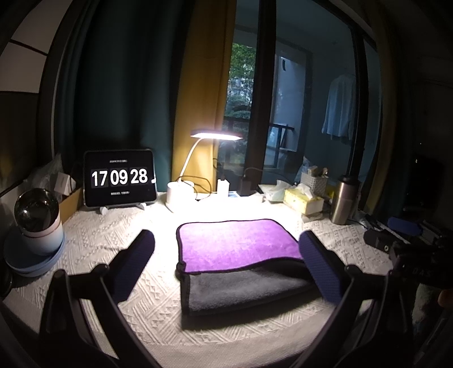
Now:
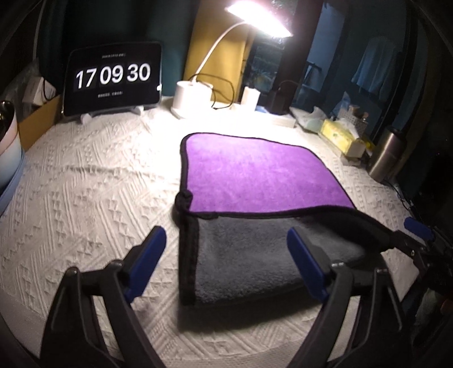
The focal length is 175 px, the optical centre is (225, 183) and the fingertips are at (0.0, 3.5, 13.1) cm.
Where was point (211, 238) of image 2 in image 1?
[197, 283]
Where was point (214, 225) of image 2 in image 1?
[199, 277]
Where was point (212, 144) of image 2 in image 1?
[197, 231]
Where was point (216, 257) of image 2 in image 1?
[200, 292]
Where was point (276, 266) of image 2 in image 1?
[233, 294]
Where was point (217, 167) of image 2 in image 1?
[200, 245]
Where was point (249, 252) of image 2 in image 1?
[219, 289]
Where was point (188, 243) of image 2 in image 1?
[185, 286]
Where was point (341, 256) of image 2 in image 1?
[282, 287]
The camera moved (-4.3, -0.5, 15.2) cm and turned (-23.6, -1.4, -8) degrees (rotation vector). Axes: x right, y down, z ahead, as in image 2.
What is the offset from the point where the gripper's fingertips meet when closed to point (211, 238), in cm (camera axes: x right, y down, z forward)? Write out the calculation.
Same point in image 1: (197, 283)
Lens distortion: too large to triangulate
Estimated depth ≈ 16.0 cm
Right of the camera ≈ -1.3 cm
Down from the camera ≈ 5.2 cm
From the fingertips = (right, down, depth) - fingertips = (-1.3, 5.2, 16.0) - (0.0, 3.5, 13.1) = (-1.3, 1.7, 2.9) cm
Between the fingers? no
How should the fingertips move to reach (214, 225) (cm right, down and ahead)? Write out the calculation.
Same point in image 1: (199, 277)
Lens distortion: too large to triangulate
Estimated depth ≈ 17.1 cm
Right of the camera = (x - centre x) * depth / focal length = (214 - 225) * 17.1 / 175 = -1.1 cm
Down from the camera = (y - centre y) * depth / focal length = (225 - 183) * 17.1 / 175 = 4.1 cm
From the fingertips = (right, down, depth) - fingertips = (-1.1, 4.1, 17.1) - (0.0, 3.5, 13.1) = (-1.1, 0.6, 4.0) cm
Between the fingers? no
